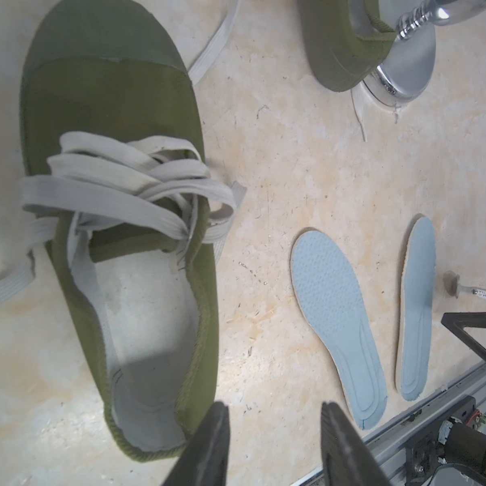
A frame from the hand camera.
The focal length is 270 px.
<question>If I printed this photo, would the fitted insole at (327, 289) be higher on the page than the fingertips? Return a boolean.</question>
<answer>True</answer>
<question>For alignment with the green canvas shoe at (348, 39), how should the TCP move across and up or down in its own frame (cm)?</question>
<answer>Right: 7.2 cm / up: 14.0 cm</answer>
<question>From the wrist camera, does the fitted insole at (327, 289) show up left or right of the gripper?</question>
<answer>Right</answer>
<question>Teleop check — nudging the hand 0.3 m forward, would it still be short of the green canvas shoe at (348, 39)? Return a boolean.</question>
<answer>False</answer>
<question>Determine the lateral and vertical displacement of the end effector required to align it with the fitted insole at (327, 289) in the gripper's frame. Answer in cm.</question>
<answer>Right: 6.6 cm / down: 7.6 cm</answer>
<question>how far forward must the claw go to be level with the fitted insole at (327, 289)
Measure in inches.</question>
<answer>Approx. 7.4 in</answer>
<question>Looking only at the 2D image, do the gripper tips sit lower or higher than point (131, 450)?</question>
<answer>Higher</answer>
